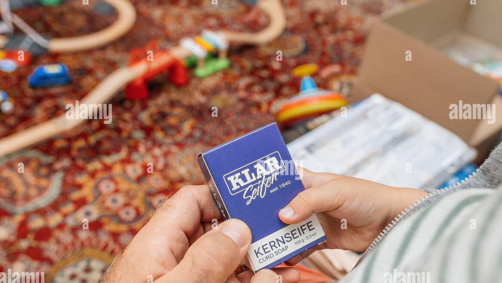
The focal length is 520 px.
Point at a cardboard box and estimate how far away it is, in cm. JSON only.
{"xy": [260, 193], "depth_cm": 34.1}
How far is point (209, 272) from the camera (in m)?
0.292
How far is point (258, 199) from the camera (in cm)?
34.1
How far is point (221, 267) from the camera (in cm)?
29.7
